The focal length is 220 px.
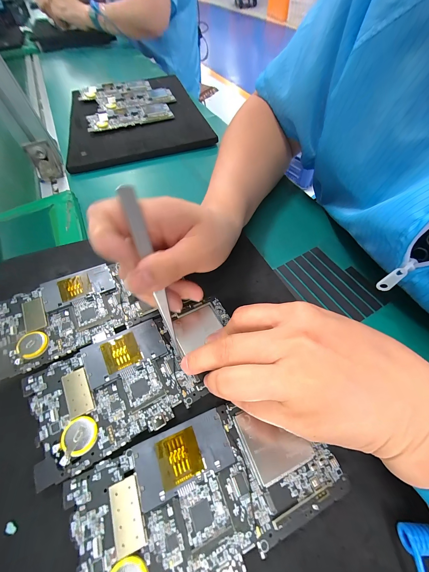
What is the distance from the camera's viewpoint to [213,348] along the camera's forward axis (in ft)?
0.47

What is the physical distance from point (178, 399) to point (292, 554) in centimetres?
10.4

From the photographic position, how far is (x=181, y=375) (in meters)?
0.17

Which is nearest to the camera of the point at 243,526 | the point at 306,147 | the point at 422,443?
the point at 422,443

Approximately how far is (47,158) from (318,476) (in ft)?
1.63

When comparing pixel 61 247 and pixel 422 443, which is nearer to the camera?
pixel 422 443

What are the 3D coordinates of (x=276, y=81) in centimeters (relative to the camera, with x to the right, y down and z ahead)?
(6.7, -22.0, 24.1)

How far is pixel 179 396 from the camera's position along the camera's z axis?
16.2 cm

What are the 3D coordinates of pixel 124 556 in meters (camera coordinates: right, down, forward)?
(-0.046, 0.137, 0.113)

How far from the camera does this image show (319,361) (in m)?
0.11

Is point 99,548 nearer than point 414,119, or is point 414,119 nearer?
point 99,548

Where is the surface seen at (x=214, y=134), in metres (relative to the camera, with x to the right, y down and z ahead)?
(-0.001, -0.254, 0.377)

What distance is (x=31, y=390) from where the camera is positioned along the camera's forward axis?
0.15 meters

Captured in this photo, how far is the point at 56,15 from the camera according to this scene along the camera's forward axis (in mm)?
642

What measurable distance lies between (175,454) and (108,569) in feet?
0.18

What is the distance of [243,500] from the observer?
13.2 cm

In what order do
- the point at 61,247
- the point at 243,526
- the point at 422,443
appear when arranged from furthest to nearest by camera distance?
the point at 61,247 > the point at 243,526 > the point at 422,443

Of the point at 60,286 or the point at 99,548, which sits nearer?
the point at 99,548

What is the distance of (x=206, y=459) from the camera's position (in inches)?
5.46

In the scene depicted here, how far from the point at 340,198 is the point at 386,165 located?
6.9cm

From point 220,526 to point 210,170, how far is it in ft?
1.39

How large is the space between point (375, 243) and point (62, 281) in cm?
28.2

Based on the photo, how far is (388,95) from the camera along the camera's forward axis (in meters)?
0.17
